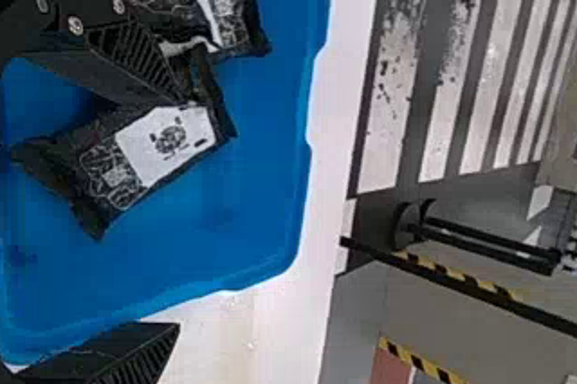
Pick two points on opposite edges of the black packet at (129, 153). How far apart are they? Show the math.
Actual size ≈ 12.9 cm
Endpoints: (57, 192), (222, 104)
Size in pixels = √((222 - 57)² + (192 - 104)²) = 187 px
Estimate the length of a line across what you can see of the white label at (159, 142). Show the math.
Actual size ≈ 6.7 cm
Endpoints: (130, 162), (208, 112)
Size in pixels = √((208 - 130)² + (162 - 112)²) = 93 px
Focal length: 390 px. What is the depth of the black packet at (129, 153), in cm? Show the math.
Distance = focal length · actual size / size in pixels = 390 · 12.9 / 187 = 26.9 cm
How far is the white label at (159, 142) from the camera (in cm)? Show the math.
Distance = focal length · actual size / size in pixels = 390 · 6.7 / 93 = 28.1 cm
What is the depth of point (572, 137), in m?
6.334
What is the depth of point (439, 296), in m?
2.444
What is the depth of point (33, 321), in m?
0.226
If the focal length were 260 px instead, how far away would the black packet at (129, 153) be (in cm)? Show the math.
Distance = focal length · actual size / size in pixels = 260 · 12.9 / 187 = 17.9 cm
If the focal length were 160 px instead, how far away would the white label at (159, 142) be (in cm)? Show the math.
Distance = focal length · actual size / size in pixels = 160 · 6.7 / 93 = 11.5 cm
